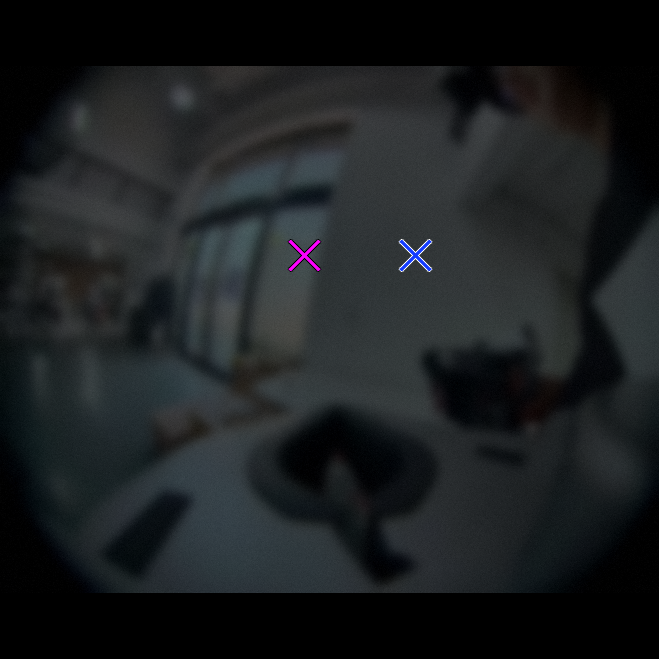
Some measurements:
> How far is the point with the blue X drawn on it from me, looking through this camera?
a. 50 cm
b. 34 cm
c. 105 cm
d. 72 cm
c. 105 cm
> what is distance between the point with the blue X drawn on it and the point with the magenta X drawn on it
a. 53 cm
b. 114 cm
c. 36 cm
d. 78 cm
b. 114 cm
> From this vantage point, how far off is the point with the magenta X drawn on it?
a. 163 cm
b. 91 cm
a. 163 cm
